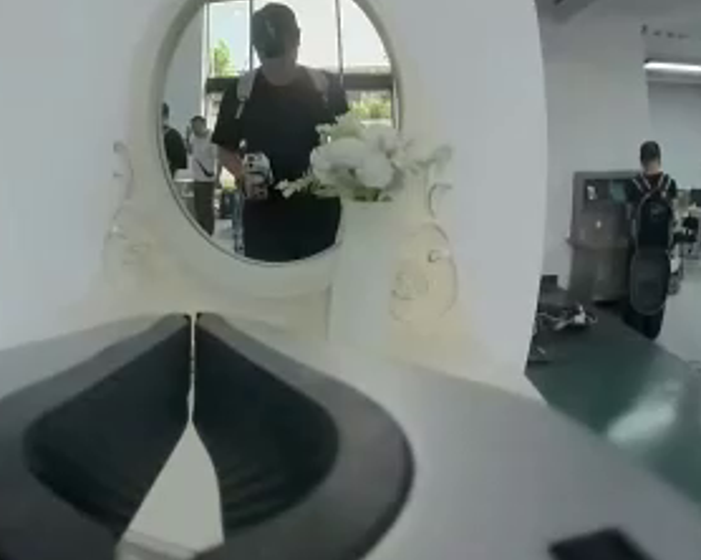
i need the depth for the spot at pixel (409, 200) 63 cm
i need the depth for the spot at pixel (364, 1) 54 cm
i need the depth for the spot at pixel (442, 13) 57 cm
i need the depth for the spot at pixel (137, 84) 54 cm
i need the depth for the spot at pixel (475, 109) 62 cm
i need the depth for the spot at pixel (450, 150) 63 cm
